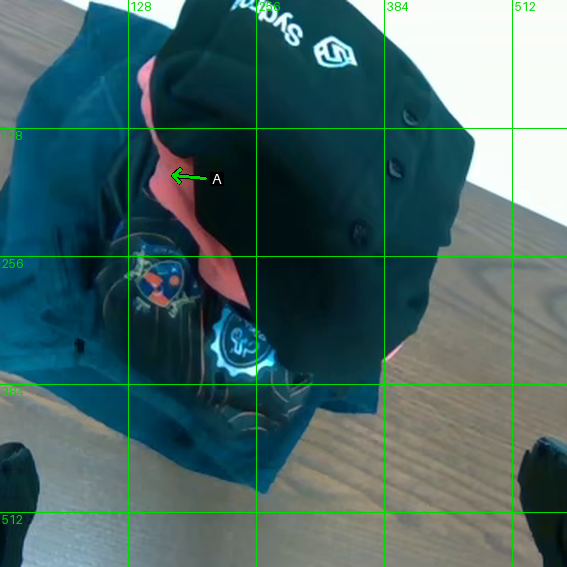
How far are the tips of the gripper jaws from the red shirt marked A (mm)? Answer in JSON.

{"result_mm": 238}

